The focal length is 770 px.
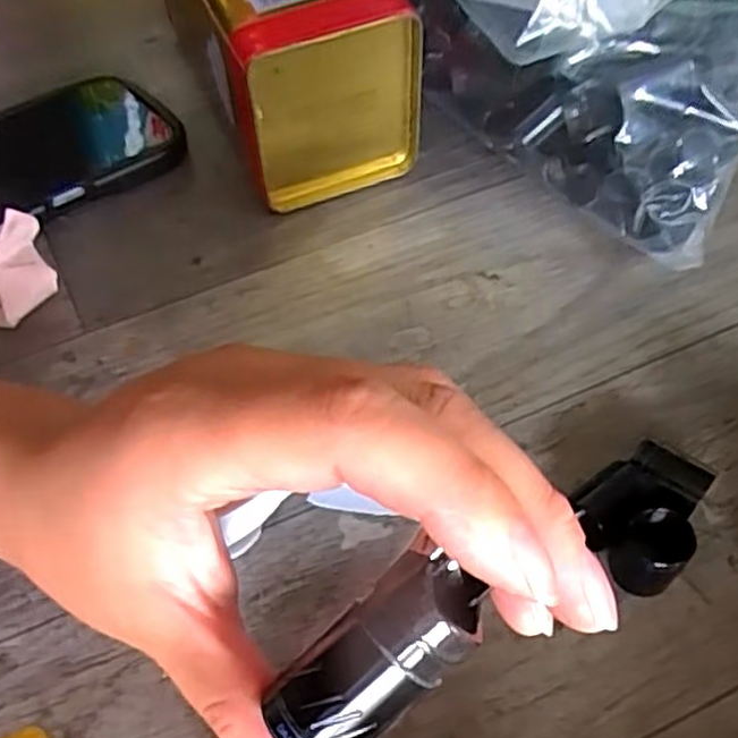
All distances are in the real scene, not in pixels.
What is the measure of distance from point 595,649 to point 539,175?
0.229m

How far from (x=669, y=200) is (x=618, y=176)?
0.024 metres

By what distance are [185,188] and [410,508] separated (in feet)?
1.044

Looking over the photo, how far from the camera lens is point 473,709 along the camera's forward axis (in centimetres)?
24.6

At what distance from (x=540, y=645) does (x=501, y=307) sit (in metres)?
0.156

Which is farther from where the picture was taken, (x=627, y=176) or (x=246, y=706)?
(x=627, y=176)

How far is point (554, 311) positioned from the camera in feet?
1.157

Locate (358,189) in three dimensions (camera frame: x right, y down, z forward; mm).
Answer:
(-5, -85, 405)

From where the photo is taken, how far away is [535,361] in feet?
1.105

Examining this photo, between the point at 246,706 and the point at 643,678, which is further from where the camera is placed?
the point at 643,678

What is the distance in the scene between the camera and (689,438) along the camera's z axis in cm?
31.3

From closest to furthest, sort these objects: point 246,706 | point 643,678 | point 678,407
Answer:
point 246,706 → point 643,678 → point 678,407

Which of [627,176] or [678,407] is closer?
[678,407]

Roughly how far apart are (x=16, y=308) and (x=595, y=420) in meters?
0.251

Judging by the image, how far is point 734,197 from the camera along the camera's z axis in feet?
1.269

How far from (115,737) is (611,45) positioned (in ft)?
1.079

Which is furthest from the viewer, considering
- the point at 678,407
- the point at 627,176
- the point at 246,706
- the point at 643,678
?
the point at 627,176

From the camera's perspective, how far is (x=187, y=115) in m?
0.444

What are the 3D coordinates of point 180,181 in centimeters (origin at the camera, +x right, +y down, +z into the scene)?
(-9.6, -9.0, 41.2)

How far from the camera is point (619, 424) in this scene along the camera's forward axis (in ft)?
1.042

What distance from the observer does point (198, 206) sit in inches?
15.69

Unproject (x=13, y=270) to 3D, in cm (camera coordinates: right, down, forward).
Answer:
(-15.4, -4.0, 34.4)

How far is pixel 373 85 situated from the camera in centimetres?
37.3
